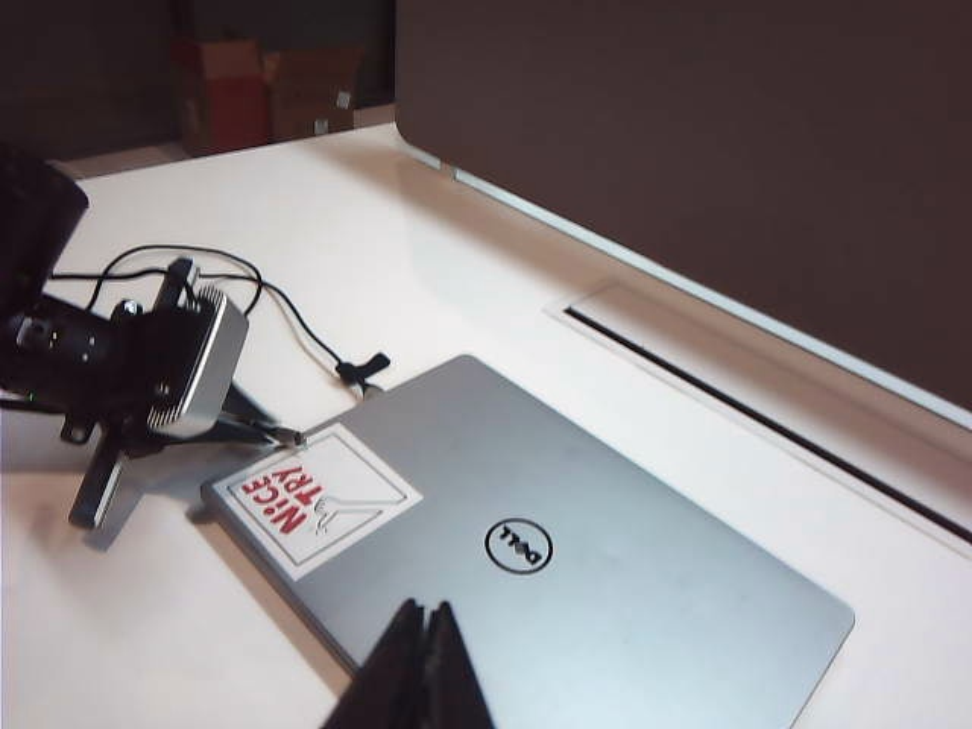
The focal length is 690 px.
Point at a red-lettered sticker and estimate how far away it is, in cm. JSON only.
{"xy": [309, 501], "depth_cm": 41.7}
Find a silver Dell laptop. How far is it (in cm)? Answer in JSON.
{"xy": [612, 606], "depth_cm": 38.2}
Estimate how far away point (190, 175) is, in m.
0.84
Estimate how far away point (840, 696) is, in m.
0.38
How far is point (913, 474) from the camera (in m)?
0.53
